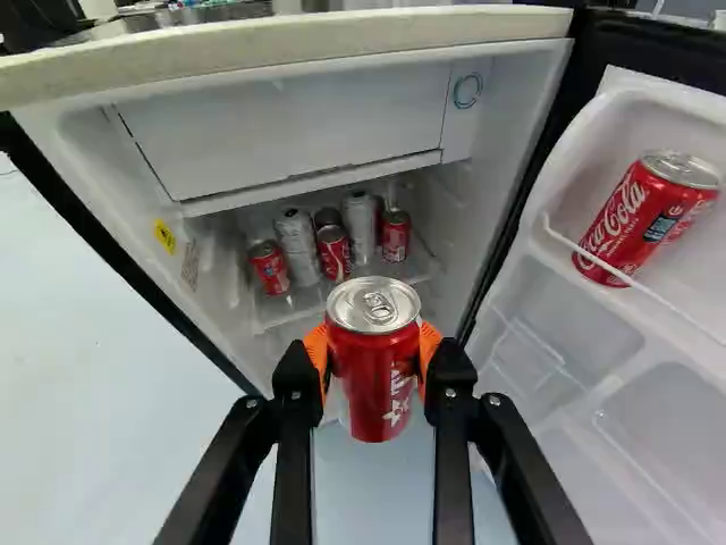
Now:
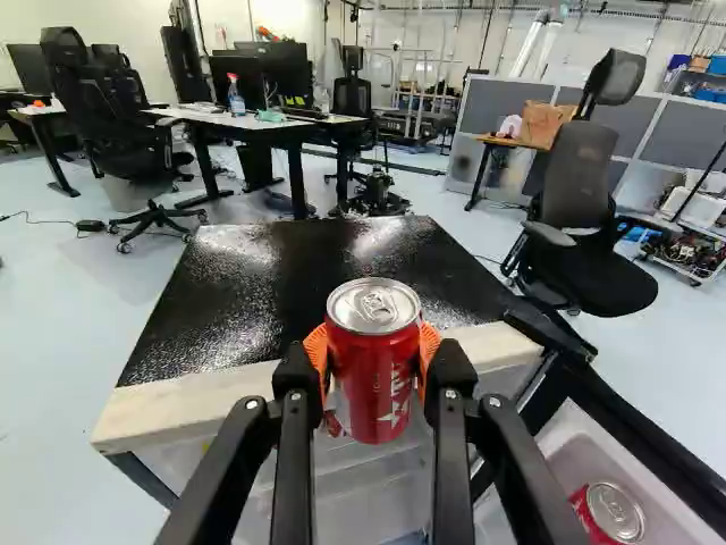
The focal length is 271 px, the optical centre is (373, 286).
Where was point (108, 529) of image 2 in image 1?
[133, 416]
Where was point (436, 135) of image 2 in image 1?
hidden
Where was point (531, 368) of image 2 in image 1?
[562, 56]
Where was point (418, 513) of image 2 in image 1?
hidden
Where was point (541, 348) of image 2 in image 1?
[570, 9]
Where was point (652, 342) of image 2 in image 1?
hidden
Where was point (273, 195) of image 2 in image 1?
hidden
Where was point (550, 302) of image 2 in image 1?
hidden
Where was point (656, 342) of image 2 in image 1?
hidden
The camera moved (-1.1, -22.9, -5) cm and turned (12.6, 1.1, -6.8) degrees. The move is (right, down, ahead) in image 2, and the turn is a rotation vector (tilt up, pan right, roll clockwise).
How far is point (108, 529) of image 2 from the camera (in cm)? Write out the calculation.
Match in image 1: (133, 416)
Lens distortion: too large to triangulate
Estimated depth: about 69.7 cm
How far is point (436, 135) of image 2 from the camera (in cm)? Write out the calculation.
Match in image 1: hidden, so can't triangulate
Estimated depth: about 548.3 cm
